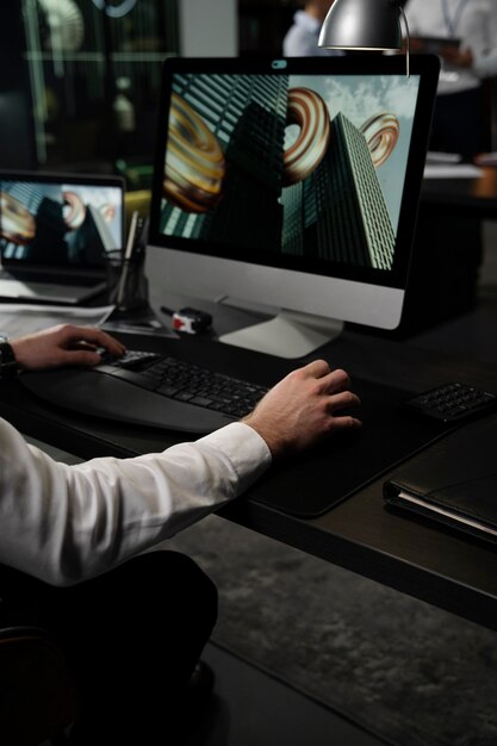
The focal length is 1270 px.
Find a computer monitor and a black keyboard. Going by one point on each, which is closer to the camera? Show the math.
Computer monitor: at (292, 187), depth ≈ 216.7 cm
Black keyboard: at (149, 393), depth ≈ 191.4 cm
Compare the depths: 191.4 < 216.7
Closer to the camera: black keyboard
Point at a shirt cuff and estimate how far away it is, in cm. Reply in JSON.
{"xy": [241, 451], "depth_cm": 169.0}
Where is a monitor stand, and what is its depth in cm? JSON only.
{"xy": [286, 334], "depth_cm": 224.3}
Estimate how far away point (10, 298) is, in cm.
245.2
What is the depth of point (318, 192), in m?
2.132
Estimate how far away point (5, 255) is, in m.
2.619
